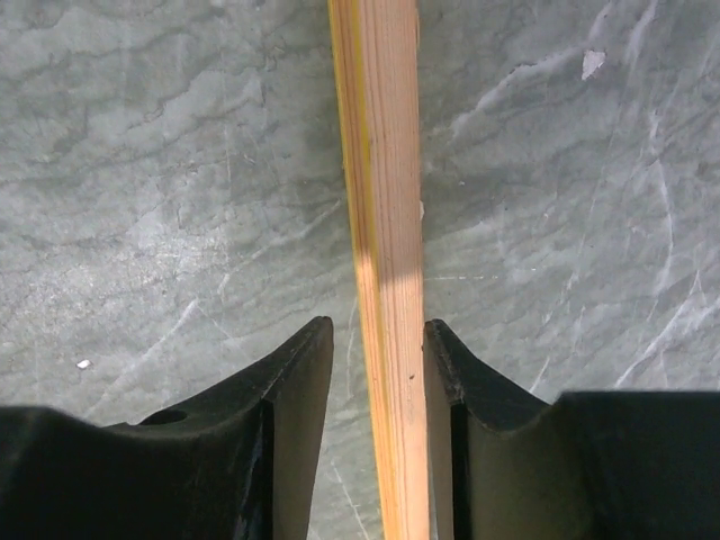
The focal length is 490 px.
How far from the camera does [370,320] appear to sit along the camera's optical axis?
0.564 ft

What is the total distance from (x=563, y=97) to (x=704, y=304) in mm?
133

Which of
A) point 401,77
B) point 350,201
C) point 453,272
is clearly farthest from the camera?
point 453,272

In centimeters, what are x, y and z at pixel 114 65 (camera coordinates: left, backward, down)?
(6.6, -13.5, -5.5)

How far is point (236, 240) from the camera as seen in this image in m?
0.165

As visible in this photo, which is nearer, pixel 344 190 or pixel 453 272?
pixel 344 190

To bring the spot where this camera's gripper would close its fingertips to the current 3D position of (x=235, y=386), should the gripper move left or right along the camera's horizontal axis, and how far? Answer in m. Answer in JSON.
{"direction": "left", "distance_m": 0.029}

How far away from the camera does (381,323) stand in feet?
0.549

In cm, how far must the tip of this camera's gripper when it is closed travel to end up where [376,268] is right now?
2.1

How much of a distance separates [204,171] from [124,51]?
0.122 ft

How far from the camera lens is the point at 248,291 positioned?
17.5 cm

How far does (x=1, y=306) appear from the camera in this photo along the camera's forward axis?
163 millimetres

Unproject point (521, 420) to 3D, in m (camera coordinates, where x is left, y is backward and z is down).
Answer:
(-0.024, -0.071, 0.022)

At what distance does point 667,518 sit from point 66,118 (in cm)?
16.0

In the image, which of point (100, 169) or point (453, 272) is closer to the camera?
point (100, 169)

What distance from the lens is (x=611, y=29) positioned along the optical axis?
0.492ft

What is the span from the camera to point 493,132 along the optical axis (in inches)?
6.33

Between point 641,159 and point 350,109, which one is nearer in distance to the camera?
point 350,109

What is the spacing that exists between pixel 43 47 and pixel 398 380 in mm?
146

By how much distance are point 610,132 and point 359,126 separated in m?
0.094

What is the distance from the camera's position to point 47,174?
0.146m

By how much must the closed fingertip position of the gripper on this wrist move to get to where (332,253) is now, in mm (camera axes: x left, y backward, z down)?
(15, -24, -24)

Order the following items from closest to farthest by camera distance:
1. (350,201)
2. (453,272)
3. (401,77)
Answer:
(401,77) → (350,201) → (453,272)

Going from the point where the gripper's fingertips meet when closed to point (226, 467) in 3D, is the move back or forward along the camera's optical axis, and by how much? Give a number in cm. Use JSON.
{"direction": "back", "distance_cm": 8.6}

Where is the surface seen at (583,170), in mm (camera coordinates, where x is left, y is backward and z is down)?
(-82, -173, -37)

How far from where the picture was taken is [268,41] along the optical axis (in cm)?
13.8

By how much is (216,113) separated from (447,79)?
0.070 metres
